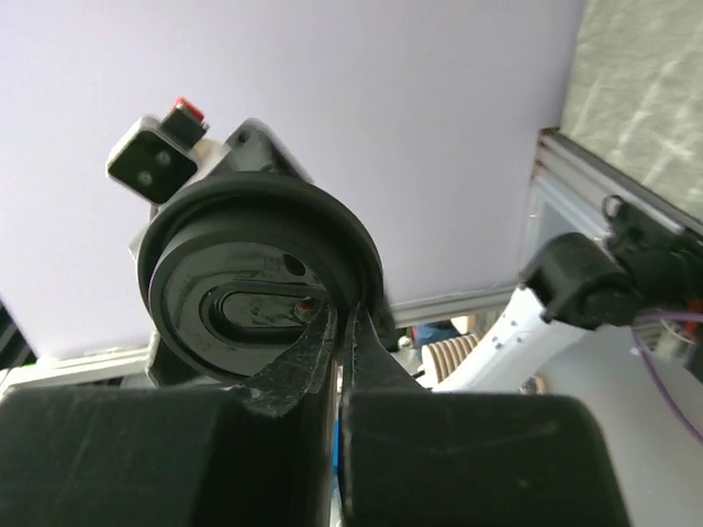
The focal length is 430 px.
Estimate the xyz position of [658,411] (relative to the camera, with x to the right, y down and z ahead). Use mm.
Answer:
(344, 173, 492)

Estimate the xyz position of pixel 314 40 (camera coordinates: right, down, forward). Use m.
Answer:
(-0.055, -0.274, 0.532)

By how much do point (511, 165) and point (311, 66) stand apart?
0.338 m

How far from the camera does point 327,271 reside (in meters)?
0.136

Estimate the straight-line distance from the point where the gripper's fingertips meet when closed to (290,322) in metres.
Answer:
0.021

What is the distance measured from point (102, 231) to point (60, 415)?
70.1cm

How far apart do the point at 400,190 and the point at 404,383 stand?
60.5cm

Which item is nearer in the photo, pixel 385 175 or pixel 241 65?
pixel 241 65

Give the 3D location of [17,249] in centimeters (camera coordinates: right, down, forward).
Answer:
(-50.6, -1.7, 63.1)

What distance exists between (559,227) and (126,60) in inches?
24.66

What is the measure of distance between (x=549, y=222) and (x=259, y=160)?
574 millimetres

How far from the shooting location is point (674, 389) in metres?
0.460

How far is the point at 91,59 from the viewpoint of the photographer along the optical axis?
50.9 cm

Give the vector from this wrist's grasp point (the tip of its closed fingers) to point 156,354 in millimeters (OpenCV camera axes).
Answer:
(-77, 19, 25)

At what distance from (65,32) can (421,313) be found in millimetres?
653

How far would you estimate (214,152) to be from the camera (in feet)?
0.881

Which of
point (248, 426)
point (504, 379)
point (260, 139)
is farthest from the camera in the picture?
point (504, 379)

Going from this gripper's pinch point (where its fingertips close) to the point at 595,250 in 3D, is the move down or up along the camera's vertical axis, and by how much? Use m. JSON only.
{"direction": "up", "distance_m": 0.028}

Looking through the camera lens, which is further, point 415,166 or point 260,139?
point 415,166

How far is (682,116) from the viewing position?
1.330ft

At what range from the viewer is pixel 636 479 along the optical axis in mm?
551

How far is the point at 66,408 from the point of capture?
3.3cm

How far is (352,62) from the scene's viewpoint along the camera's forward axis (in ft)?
1.815

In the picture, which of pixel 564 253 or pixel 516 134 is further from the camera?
pixel 516 134

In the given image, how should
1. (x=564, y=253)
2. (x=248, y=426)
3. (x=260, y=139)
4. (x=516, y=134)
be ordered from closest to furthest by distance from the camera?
(x=248, y=426), (x=260, y=139), (x=564, y=253), (x=516, y=134)

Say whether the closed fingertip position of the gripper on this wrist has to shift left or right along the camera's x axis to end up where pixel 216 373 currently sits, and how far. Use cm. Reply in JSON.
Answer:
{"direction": "left", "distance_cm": 4.9}

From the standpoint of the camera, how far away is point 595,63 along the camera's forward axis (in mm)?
512
